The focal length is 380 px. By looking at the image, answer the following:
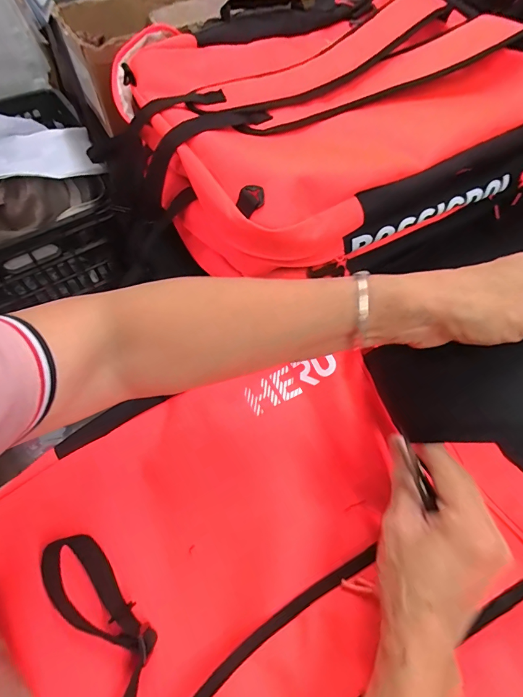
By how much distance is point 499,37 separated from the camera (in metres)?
0.450

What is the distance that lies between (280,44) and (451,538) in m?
0.636

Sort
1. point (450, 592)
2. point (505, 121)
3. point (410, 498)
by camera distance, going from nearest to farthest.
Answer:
point (450, 592)
point (410, 498)
point (505, 121)

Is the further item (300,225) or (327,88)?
(327,88)

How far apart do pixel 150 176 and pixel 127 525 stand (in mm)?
390

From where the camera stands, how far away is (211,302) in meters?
0.252

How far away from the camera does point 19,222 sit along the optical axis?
0.655 meters

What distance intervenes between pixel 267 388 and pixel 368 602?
0.187 meters

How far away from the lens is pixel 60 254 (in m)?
0.658

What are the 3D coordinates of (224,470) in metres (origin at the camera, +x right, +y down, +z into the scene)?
(-0.035, 0.112, 0.363)

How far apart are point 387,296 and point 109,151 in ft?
1.895

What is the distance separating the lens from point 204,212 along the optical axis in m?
0.444

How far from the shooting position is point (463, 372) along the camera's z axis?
0.267m

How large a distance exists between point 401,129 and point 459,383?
1.032ft

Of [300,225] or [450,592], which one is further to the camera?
[300,225]

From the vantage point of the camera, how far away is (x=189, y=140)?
15.20 inches

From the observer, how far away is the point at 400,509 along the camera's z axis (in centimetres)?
26.4

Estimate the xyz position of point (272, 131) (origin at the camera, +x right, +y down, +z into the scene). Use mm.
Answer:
(13, -252, 428)

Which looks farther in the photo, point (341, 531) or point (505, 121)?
point (505, 121)

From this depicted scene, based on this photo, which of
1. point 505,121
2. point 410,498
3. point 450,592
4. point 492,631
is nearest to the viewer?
point 450,592

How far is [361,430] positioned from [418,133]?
33.0 cm

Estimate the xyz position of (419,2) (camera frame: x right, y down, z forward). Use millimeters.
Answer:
(211, -464, 491)

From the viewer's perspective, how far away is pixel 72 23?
0.576 meters
